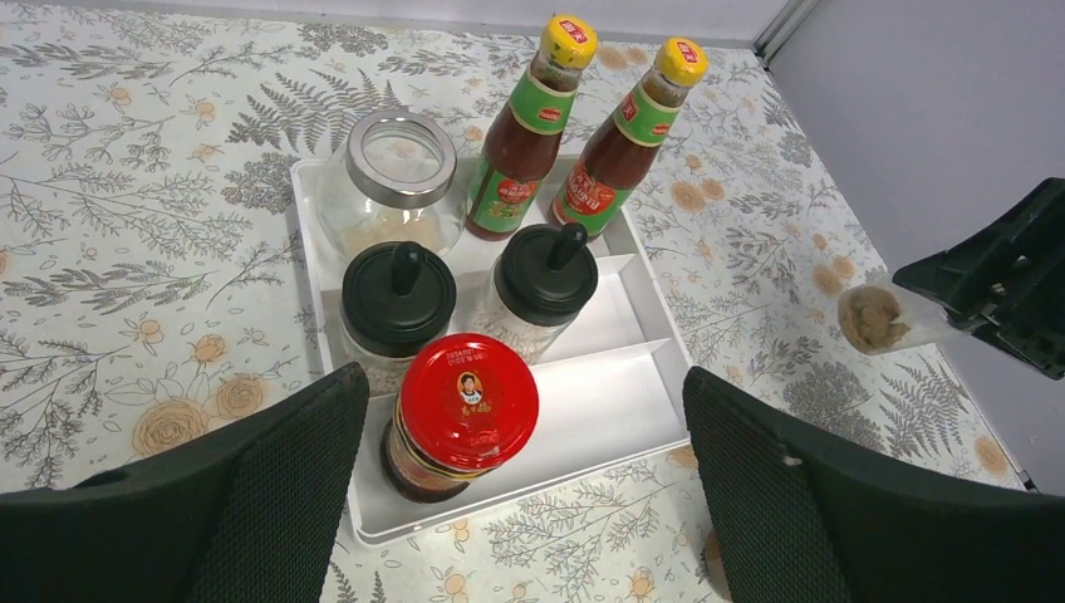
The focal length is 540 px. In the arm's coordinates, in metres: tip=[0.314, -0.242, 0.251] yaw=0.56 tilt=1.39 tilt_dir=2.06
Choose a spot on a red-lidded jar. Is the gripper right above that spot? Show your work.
Red-lidded jar: pixel (460, 427)
Where the gripper would land: (448, 461)
Offset right in the image: about 0.004 m
Offset up in the image: about 0.014 m
Image right, in the arm's axes = (cos(yaw), sin(yaw)) = (cos(0.56), sin(0.56)) = (0.847, 0.531)
Image up, in the arm's axes = (-sin(yaw), cos(yaw)) = (-0.531, 0.847)
Move = offset right * image right + offset up * image up = 0.004 * (0.847, 0.531) + 0.014 * (-0.531, 0.847) = (-0.004, 0.014) m
New position = tip + move = (0.314, -0.242) + (-0.004, 0.014) = (0.310, -0.228) m
Distance to move = sqrt((-0.004)^2 + 0.014^2) = 0.015 m
Lined up (within 0.02 m)? 0.015 < 0.02, so yes
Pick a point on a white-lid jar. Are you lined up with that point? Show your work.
White-lid jar: pixel (386, 200)
Where the gripper would land: (448, 461)
Offset right in the image: about -0.044 m
Offset up in the image: about 0.161 m
Image right, in the arm's axes = (cos(yaw), sin(yaw)) = (cos(0.56), sin(0.56)) = (0.847, 0.531)
Image up, in the arm's axes = (-sin(yaw), cos(yaw)) = (-0.531, 0.847)
Move = offset right * image right + offset up * image up = -0.044 * (0.847, 0.531) + 0.161 * (-0.531, 0.847) = (-0.123, 0.113) m
New position = tip + move = (0.314, -0.242) + (-0.123, 0.113) = (0.191, -0.129) m
Distance to move = sqrt((-0.123)^2 + 0.113^2) = 0.167 m
Lined up (within 0.02 m)? 0.167 >= 0.02, so no
